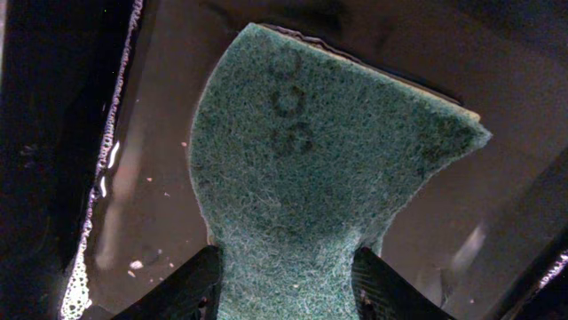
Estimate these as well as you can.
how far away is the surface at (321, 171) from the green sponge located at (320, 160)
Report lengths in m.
0.003

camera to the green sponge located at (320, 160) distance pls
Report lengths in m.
0.079

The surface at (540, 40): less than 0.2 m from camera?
yes

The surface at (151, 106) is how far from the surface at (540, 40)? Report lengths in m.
0.125

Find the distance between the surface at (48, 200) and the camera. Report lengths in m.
0.083

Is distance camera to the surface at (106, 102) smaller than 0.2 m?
yes

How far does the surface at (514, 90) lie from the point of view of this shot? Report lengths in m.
0.093

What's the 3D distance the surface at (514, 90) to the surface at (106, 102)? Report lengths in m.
0.131

